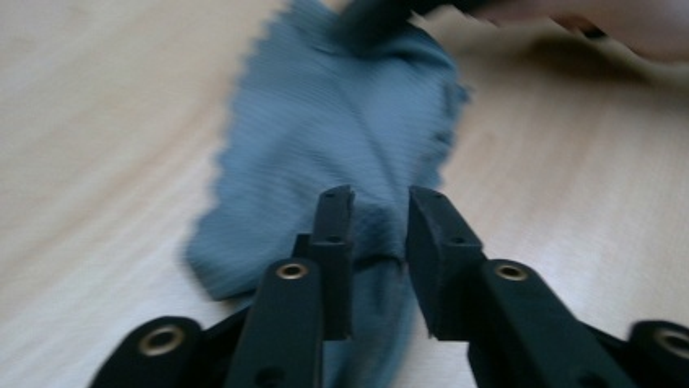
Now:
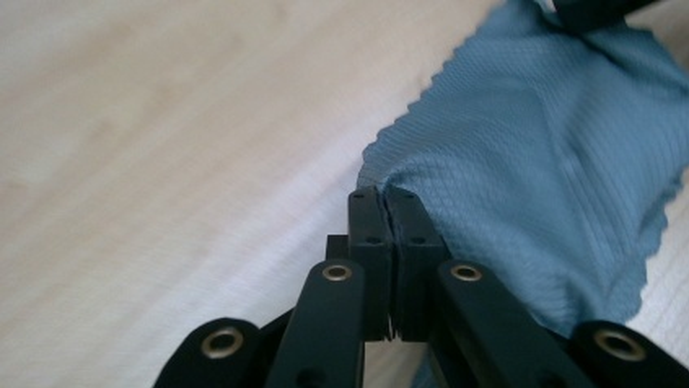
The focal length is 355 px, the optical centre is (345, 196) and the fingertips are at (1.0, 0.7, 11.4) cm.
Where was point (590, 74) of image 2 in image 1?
[381, 70]
